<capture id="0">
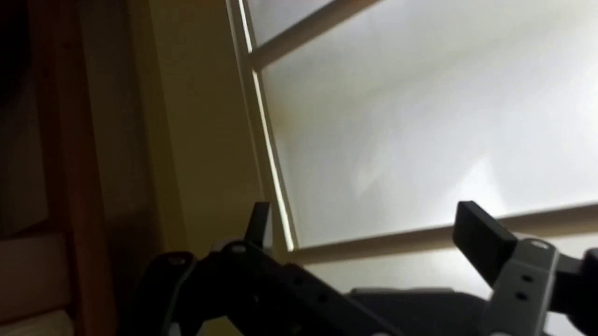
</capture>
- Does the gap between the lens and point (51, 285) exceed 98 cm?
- nope
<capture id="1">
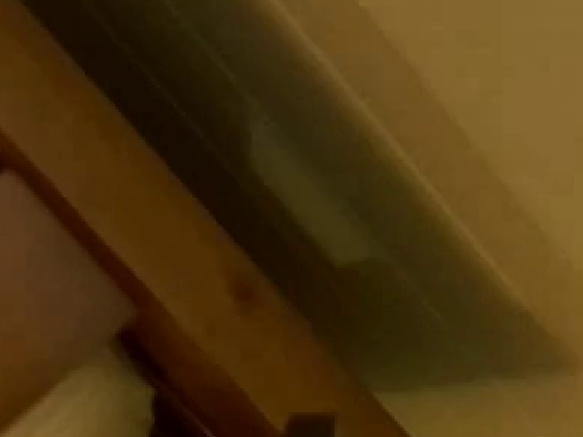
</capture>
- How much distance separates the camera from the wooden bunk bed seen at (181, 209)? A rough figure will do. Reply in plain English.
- Close to 43 cm.
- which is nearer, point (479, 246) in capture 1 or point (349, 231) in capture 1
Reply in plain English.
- Pretty sure it's point (479, 246) in capture 1.
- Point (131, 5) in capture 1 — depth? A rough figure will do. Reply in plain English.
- Point (131, 5) in capture 1 sits about 56 cm away.
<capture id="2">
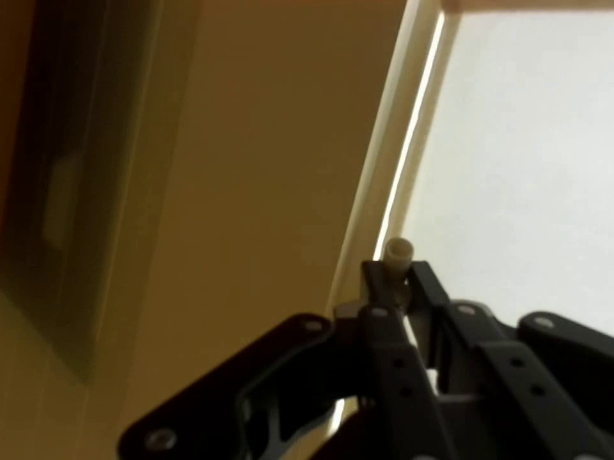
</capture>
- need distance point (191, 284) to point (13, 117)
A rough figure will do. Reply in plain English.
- About 16 cm apart.
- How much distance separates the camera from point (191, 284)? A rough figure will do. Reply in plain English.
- I'd say 29 cm.
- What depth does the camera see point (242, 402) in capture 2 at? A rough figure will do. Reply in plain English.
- 9 cm from the camera.
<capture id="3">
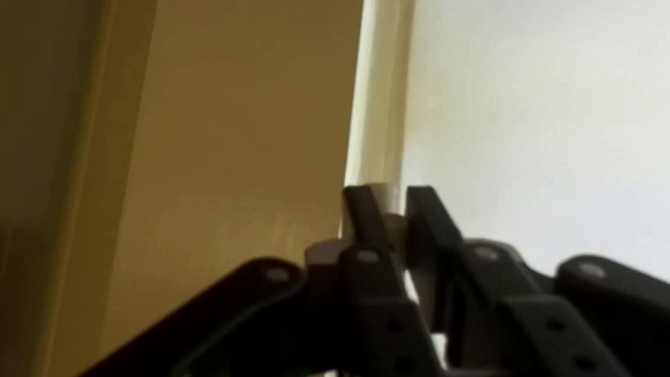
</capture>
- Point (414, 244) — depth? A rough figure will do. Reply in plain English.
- About 16 cm from the camera.
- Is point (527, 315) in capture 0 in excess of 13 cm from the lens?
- nope
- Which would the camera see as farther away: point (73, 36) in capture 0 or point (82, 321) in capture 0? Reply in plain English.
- Looks like point (73, 36) in capture 0.
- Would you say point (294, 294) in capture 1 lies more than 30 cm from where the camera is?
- yep
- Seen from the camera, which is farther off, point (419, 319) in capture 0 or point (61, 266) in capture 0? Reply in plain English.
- It's point (61, 266) in capture 0.
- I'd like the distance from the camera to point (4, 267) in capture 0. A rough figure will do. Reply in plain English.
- 39 cm.
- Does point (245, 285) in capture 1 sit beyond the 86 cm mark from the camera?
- nope
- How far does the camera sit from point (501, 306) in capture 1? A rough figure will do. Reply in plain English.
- I'd estimate 49 cm.
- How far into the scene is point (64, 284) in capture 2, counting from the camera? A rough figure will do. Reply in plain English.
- About 44 cm.
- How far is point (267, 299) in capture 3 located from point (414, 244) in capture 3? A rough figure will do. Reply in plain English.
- Best guess: 6 cm.
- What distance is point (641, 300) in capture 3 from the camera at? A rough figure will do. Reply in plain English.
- The camera is 12 cm from point (641, 300) in capture 3.
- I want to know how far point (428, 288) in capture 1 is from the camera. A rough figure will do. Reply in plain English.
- It's about 53 cm away.
